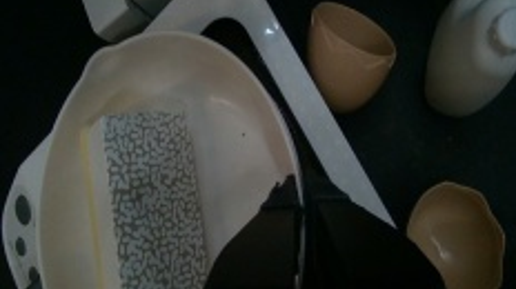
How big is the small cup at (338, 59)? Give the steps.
True span: about 4.5 cm
Edge pixels: (320, 87), (366, 18)
Span in the image = sqrt((366 - 320)^2 + (87 - 18)^2) = 83 px
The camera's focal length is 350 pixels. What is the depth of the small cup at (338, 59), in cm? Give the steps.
Depth = focal length * true span / span in the image = 350 * 4.5 / 83 = 19.0 cm
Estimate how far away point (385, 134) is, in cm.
21.0
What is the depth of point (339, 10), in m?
0.204
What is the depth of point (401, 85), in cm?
21.3
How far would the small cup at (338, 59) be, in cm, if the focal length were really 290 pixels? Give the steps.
Depth = focal length * true span / span in the image = 290 * 4.5 / 83 = 15.7 cm
